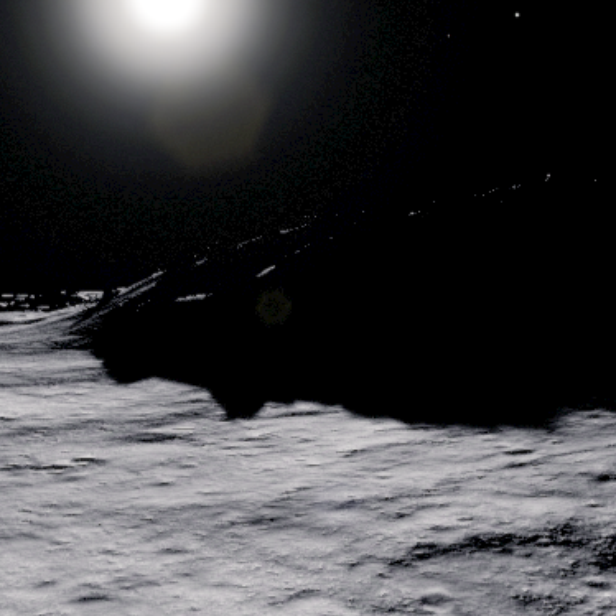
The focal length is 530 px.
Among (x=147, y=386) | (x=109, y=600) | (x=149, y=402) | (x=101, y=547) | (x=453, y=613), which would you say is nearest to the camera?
(x=453, y=613)

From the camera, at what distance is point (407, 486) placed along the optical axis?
13.1 m

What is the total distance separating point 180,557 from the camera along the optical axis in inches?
398

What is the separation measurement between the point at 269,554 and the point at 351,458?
6069 millimetres

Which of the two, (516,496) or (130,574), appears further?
(516,496)

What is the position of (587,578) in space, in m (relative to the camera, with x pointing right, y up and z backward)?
(4.80, -4.69, -8.46)

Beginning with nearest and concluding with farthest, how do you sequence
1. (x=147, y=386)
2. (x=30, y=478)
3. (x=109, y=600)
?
(x=109, y=600) < (x=30, y=478) < (x=147, y=386)

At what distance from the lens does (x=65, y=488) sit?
47.5 feet

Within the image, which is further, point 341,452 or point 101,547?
point 341,452

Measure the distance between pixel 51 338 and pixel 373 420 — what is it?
160ft

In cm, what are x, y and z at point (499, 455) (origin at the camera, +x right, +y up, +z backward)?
(551, -434, -1470)

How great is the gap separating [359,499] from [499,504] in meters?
3.26

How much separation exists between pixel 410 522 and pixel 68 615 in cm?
701

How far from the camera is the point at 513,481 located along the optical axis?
506 inches

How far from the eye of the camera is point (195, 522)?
1179cm

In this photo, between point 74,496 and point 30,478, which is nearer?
point 74,496

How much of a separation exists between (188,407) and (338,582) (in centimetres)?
1733

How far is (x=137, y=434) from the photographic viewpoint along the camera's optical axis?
20.3 m

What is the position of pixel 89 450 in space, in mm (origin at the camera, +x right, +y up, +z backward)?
(-7852, -5236, -18241)

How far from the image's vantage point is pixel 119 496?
45.0 ft

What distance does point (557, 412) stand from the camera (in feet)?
58.5

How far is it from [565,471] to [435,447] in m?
3.94

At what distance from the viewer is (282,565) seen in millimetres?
9669
